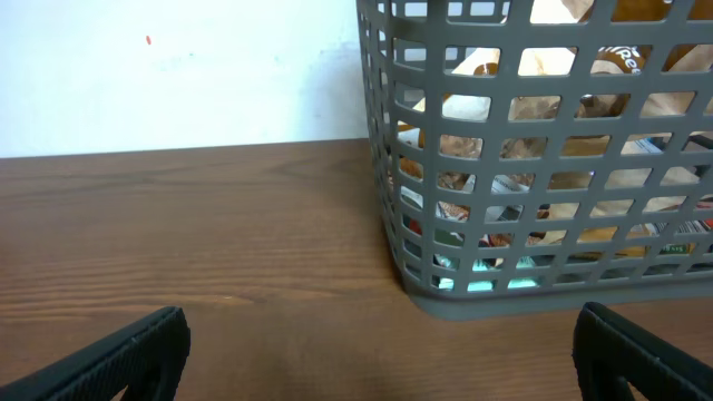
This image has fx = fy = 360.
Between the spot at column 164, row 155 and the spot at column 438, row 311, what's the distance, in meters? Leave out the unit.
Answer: 0.495
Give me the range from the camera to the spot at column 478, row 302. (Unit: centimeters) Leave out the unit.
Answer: 29.5
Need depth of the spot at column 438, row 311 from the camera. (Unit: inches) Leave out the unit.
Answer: 11.9
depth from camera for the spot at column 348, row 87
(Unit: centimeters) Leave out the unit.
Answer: 59.0
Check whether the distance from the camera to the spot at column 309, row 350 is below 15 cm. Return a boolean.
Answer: False
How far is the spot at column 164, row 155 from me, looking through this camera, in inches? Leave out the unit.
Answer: 22.7
